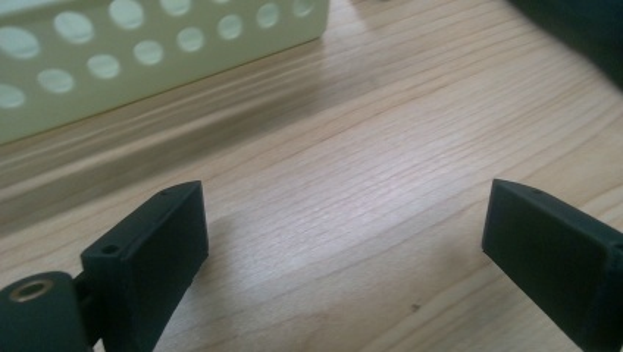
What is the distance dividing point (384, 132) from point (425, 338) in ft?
0.244

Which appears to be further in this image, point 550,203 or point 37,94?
point 37,94

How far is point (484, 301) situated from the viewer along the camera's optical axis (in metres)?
0.102

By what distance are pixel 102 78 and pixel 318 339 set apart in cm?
11.4

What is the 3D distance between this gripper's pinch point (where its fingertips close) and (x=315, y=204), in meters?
0.009

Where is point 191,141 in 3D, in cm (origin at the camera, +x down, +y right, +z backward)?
(-1.4, -4.7, -12.4)

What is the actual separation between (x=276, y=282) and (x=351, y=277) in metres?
0.024

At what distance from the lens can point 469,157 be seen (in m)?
0.125

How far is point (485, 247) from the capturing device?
0.321 feet

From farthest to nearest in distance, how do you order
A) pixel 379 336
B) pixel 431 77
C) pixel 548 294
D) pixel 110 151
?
pixel 431 77, pixel 110 151, pixel 379 336, pixel 548 294

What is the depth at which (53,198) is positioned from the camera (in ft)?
0.365

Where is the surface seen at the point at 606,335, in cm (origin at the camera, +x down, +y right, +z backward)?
(3.1, 5.7, -6.1)

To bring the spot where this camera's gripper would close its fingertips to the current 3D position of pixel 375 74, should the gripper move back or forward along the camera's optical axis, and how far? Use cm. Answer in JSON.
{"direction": "forward", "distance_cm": 2.8}

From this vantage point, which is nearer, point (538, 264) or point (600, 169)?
point (538, 264)

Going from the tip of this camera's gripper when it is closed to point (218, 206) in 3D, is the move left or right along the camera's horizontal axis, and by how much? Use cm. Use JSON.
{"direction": "left", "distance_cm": 4.3}

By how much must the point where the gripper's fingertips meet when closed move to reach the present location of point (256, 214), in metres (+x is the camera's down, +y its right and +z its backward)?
(0.006, -0.029, 0.002)

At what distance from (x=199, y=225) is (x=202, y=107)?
0.210ft

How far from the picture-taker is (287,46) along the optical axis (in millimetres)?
142

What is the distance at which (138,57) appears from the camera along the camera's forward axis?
112 mm

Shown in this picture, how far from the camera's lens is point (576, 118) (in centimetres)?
13.5

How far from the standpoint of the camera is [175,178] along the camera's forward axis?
0.117m

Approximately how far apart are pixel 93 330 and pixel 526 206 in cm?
9.4

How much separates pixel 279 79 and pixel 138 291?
10.3cm

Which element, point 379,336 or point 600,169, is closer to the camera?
point 379,336

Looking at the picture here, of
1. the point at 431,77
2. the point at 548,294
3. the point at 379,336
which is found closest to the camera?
the point at 548,294

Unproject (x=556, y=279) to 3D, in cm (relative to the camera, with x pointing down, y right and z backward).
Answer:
(2.3, 5.3, -6.9)

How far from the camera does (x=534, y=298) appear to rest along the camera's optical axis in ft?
0.248
